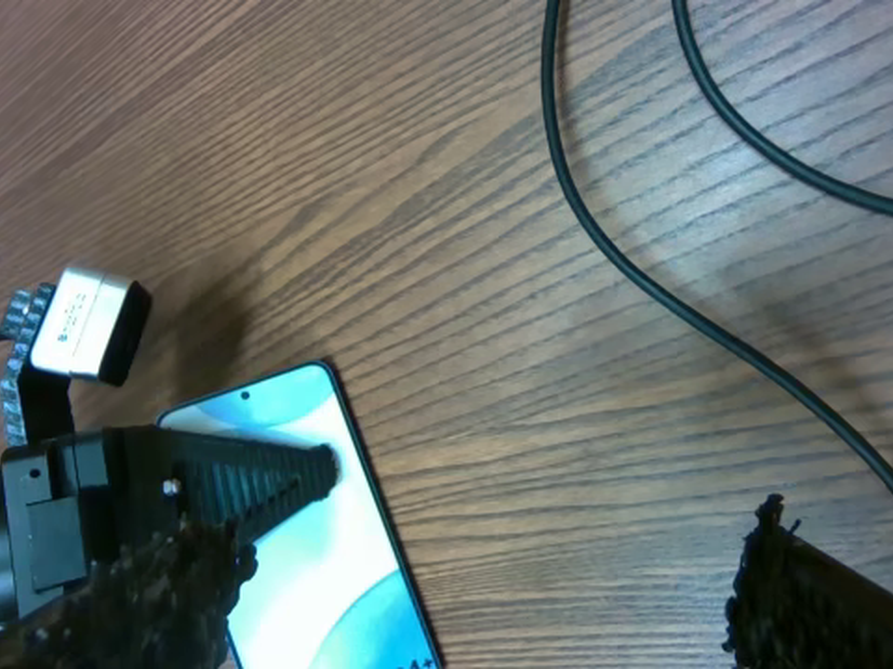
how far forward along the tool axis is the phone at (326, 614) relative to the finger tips Approx. 127 mm
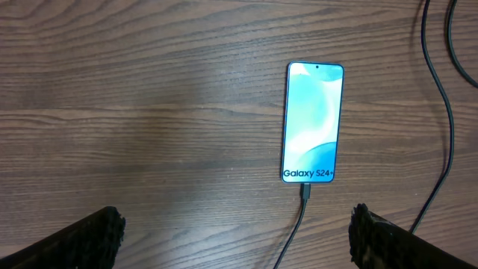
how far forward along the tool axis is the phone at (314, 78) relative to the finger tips Approx. 238 mm
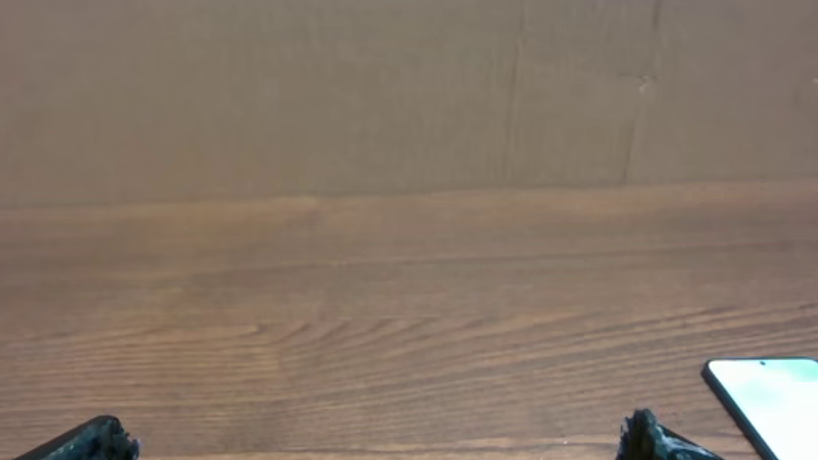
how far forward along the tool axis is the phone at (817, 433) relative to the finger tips Approx. 145 mm
